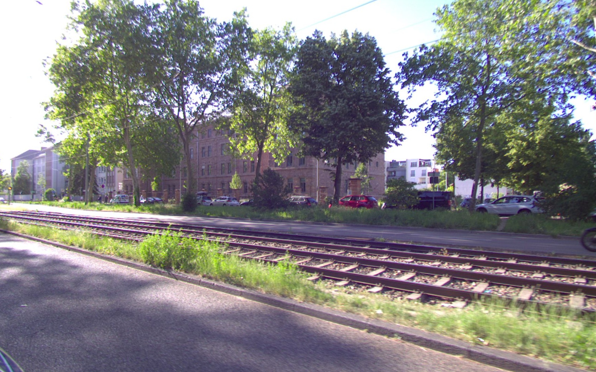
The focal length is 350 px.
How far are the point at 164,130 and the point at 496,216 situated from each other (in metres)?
30.9

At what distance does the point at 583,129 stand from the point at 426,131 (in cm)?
1811

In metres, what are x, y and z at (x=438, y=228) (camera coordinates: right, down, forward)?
(6.76, 2.01, 17.32)

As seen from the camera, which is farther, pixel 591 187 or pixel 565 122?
pixel 565 122

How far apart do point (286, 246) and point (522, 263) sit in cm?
634

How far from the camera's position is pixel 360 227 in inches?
781

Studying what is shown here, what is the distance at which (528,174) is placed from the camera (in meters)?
32.4

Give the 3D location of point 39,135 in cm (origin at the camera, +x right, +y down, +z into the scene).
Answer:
(-4873, -919, 6524)

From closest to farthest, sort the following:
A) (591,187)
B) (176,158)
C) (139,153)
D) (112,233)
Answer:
(112,233) → (591,187) → (176,158) → (139,153)

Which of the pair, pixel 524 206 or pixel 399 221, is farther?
pixel 524 206

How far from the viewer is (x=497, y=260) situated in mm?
8999

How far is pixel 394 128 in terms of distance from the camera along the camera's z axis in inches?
1119

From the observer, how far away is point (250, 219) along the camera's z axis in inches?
1004

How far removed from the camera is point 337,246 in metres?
11.8

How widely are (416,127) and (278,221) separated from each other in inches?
415

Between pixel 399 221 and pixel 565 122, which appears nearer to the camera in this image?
pixel 399 221

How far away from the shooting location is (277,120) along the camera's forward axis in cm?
3098

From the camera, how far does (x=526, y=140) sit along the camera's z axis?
31.5 m

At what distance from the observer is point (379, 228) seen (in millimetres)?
19004

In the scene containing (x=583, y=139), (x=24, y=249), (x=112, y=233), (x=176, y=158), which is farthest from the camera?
(x=176, y=158)

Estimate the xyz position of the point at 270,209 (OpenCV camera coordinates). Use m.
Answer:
(-2.35, 1.92, 29.90)

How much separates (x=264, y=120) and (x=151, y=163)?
1840cm

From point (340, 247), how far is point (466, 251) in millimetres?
3672
